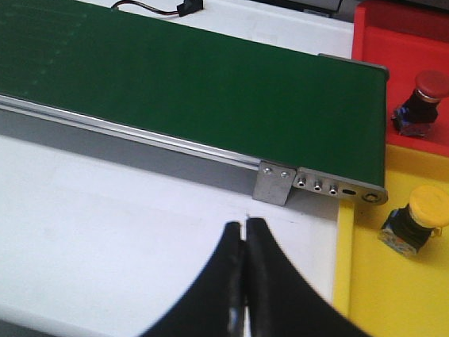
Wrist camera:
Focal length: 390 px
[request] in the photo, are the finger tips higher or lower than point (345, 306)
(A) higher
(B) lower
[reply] (A)
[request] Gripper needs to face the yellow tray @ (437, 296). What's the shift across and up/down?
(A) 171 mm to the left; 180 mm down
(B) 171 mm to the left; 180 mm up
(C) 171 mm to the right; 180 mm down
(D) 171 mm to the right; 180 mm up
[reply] (C)
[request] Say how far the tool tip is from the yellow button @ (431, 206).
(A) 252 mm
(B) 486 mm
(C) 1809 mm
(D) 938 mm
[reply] (A)
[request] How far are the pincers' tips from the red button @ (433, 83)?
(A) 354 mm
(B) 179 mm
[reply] (A)
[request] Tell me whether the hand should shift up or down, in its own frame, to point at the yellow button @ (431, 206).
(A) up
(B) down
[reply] (B)
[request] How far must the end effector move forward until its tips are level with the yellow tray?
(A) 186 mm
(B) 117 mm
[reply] (A)
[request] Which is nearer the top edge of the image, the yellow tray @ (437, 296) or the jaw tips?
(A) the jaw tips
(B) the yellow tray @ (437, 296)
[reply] (A)
